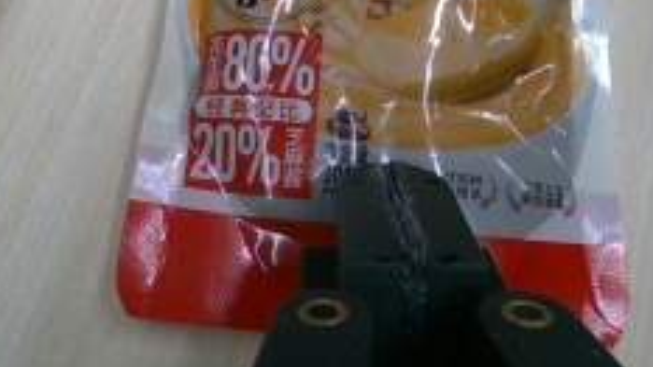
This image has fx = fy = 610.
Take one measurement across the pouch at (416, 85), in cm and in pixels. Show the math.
Physical span ~ 9.2 cm
Opposite edges: (156, 73), (609, 94)
Apparent span = sqrt((609 - 156)**2 + (94 - 73)**2) = 453 px
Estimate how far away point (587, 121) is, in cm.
12.2
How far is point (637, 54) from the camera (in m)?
0.138
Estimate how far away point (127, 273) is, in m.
0.106
